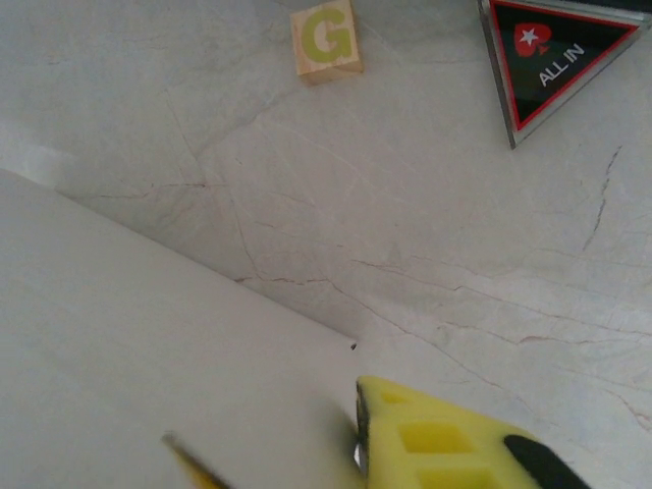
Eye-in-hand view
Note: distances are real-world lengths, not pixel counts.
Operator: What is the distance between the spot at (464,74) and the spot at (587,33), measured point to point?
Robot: roughly 4.8 centimeters
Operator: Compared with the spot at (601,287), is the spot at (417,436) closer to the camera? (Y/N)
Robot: Y
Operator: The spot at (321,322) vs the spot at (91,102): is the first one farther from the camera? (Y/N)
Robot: N
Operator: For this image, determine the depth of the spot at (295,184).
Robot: roughly 19.9 centimeters
